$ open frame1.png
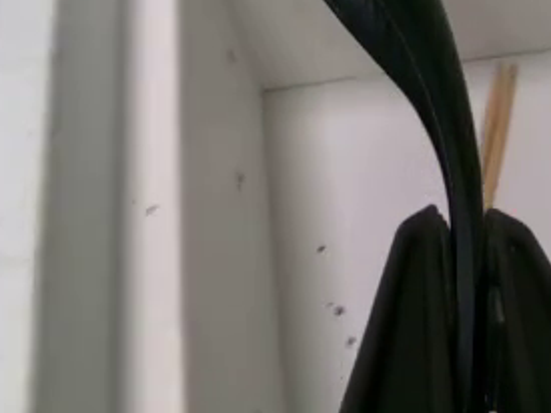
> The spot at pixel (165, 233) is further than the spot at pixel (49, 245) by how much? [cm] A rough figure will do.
~3 cm
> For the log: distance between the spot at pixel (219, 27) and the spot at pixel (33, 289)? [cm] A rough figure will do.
~17 cm
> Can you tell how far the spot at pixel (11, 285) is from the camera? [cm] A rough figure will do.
~15 cm
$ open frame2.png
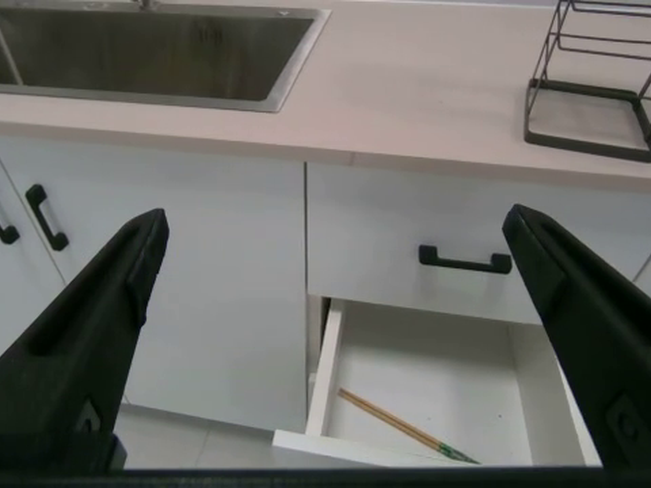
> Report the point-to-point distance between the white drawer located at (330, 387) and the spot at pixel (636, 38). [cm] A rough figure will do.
~75 cm
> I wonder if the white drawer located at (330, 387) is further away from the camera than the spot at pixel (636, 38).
No
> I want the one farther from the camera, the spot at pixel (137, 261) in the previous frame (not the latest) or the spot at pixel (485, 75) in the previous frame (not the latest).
The spot at pixel (485, 75) in the previous frame (not the latest)
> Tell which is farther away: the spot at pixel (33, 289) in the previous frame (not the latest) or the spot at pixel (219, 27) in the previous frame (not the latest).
The spot at pixel (219, 27) in the previous frame (not the latest)
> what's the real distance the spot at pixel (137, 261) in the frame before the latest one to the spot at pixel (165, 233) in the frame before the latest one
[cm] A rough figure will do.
~1 cm
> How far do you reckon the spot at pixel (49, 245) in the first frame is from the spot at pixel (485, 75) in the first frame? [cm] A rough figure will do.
~25 cm
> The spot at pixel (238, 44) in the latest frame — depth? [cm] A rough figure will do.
~82 cm
